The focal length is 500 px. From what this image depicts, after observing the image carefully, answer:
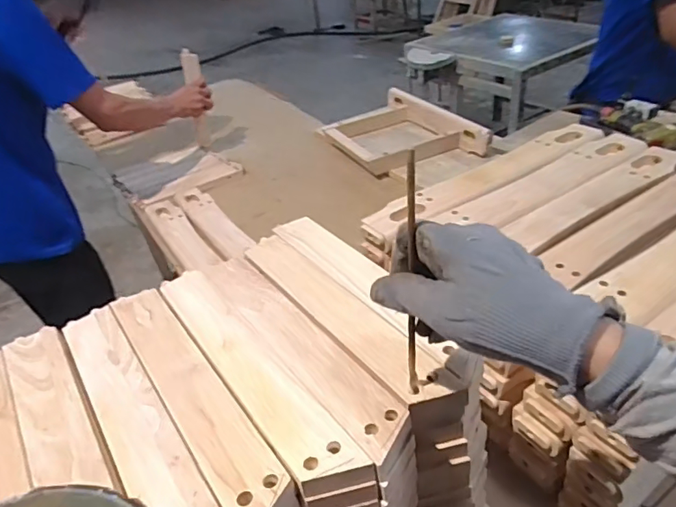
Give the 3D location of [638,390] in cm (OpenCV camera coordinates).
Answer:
(13.7, 6.2, 21.3)

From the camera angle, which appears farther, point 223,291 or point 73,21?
point 73,21

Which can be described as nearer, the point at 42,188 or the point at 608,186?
the point at 608,186

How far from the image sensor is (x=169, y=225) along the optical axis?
1.20 meters

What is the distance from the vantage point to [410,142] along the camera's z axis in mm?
1462

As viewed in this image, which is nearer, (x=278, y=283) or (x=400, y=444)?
(x=400, y=444)

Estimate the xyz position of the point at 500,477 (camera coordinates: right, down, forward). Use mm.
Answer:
(207, 285, 604)

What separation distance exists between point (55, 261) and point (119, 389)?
3.439 feet

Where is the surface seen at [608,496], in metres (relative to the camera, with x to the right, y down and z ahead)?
(0.275, 0.246, 0.471)

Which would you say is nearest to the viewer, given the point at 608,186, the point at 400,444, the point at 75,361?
the point at 400,444

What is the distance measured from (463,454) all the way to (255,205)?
98.6 centimetres

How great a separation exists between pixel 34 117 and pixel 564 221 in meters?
1.09

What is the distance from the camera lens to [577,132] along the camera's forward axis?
85.7 centimetres

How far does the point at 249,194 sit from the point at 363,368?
1.00 meters

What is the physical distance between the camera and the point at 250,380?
38.8 centimetres

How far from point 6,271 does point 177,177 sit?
462mm

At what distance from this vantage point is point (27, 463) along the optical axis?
0.35m

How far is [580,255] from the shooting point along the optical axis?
576 mm

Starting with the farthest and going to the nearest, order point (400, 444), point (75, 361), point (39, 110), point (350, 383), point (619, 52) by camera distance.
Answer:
1. point (619, 52)
2. point (39, 110)
3. point (75, 361)
4. point (350, 383)
5. point (400, 444)

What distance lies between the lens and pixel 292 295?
0.47m

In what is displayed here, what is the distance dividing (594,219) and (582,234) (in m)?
0.04

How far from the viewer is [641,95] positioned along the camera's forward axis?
130.9cm

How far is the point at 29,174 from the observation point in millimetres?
1160
